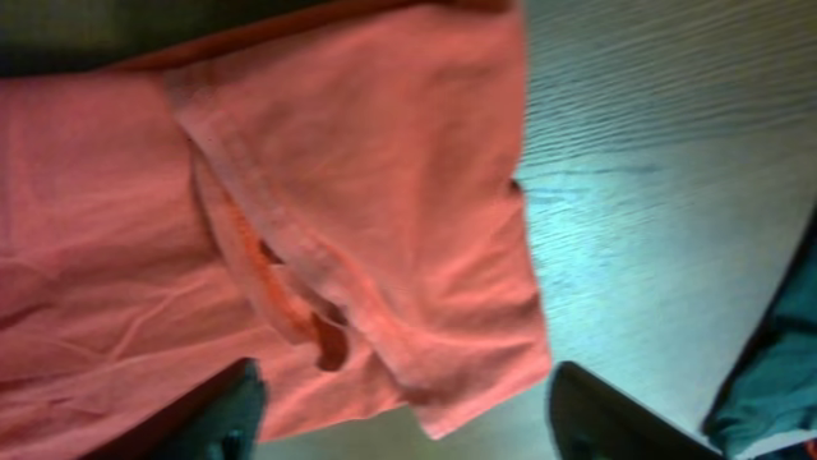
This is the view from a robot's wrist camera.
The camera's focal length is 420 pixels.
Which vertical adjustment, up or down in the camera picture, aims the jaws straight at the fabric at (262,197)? up
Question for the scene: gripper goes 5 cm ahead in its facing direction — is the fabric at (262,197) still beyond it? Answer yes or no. yes
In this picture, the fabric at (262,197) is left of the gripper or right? left
